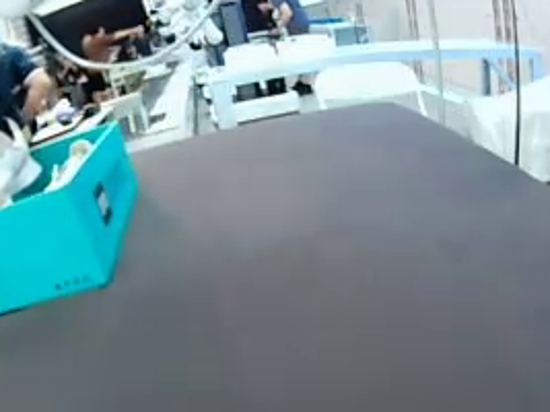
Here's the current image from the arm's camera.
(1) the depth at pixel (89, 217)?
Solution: 50.4 cm.
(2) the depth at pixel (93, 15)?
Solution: 563.9 cm.
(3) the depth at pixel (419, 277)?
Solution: 42.4 cm.
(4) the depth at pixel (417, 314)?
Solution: 37.4 cm.
